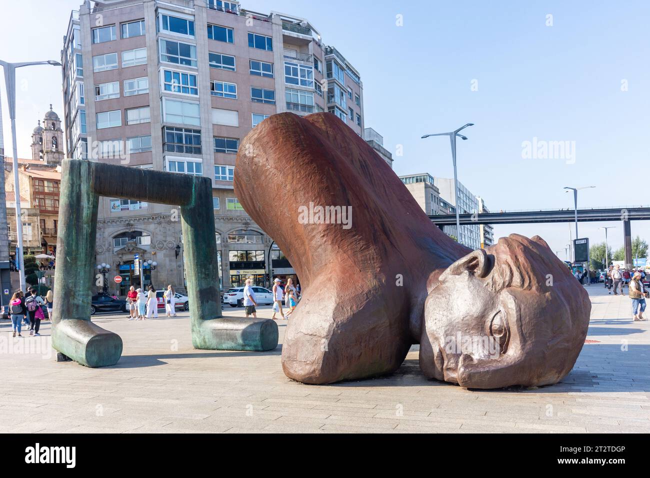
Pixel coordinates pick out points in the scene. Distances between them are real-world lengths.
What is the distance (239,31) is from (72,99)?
15.4m

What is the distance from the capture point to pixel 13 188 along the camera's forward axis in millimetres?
72375

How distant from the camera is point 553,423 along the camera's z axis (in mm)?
4574

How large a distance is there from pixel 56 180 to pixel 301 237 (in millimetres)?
75103

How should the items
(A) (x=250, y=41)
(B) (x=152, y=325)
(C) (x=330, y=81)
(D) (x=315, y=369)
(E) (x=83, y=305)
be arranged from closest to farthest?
(D) (x=315, y=369) → (E) (x=83, y=305) → (B) (x=152, y=325) → (A) (x=250, y=41) → (C) (x=330, y=81)

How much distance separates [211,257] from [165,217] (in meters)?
31.9

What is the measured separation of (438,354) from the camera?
6.02m

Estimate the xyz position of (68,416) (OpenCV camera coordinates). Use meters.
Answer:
(-2.45, 1.70, 5.27)

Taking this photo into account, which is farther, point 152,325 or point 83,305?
point 152,325

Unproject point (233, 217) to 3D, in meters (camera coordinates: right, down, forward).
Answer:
(-7.25, -1.68, 43.56)

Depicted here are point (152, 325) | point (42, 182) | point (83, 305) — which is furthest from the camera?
point (42, 182)

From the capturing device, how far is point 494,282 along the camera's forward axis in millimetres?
5750

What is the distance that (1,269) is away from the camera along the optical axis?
1190 inches

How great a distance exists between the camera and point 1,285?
30422 mm

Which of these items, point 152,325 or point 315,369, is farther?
point 152,325

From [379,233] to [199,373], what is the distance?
324cm

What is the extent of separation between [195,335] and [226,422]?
582 cm

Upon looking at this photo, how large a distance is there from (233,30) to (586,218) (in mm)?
39094

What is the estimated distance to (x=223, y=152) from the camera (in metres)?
43.6

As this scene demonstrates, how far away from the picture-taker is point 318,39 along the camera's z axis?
174 feet

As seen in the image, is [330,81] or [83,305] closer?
[83,305]

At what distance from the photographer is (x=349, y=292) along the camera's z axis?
6.24 metres
